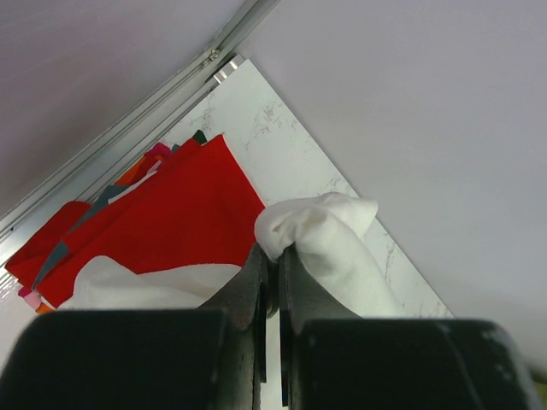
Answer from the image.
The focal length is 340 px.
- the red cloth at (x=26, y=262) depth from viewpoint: 0.338m.
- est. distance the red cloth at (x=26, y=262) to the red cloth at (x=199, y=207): 0.189m.
